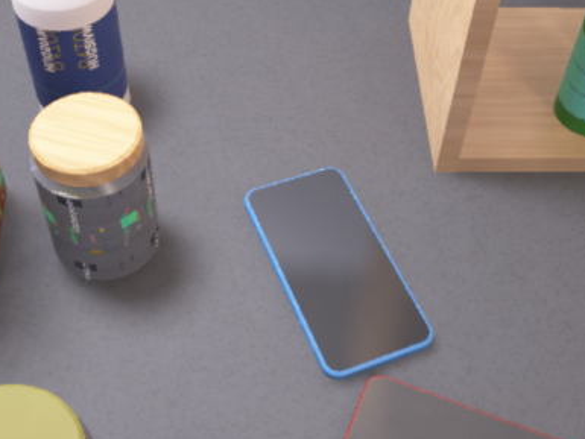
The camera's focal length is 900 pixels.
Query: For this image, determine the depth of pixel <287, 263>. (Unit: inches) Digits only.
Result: 22.6
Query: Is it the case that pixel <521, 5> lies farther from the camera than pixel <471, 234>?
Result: yes
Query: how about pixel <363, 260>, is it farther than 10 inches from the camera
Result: yes
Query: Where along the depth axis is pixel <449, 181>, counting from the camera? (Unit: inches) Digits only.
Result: 24.8
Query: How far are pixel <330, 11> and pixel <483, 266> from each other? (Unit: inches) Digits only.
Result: 10.6
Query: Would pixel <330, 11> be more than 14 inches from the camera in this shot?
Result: yes
